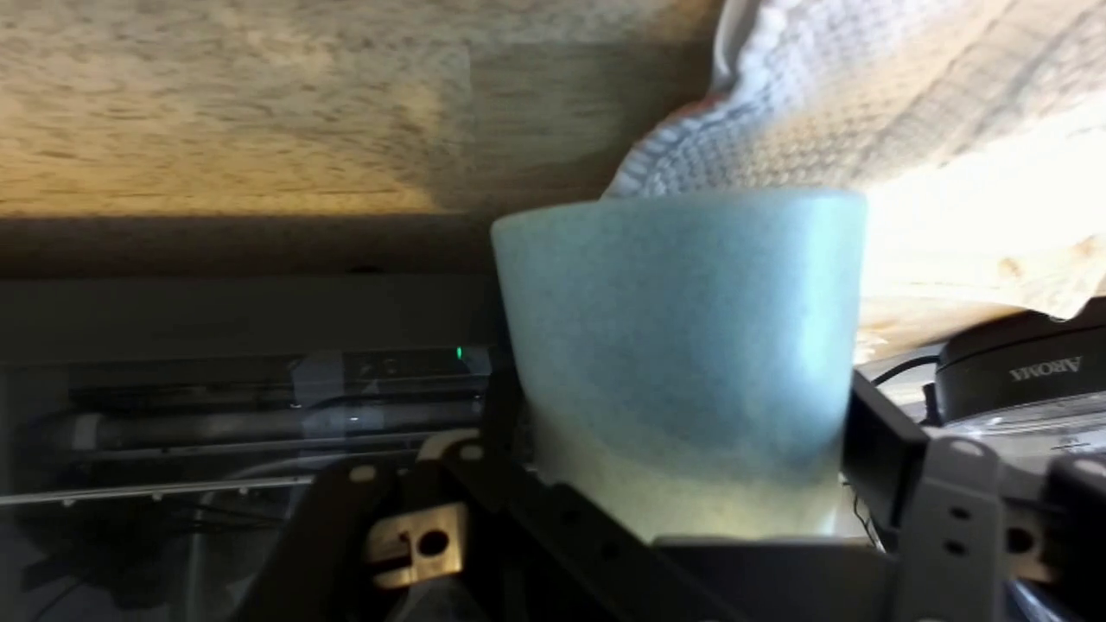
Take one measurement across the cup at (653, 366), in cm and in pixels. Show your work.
Actual span ≈ 7.0 cm
Endpoints: (517, 370), (852, 362)
Span in the image = sqrt((852 - 517)^2 + (370 - 362)^2) = 335 px
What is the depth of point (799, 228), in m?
0.110
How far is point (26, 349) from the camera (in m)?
0.186
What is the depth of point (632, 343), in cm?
11.5
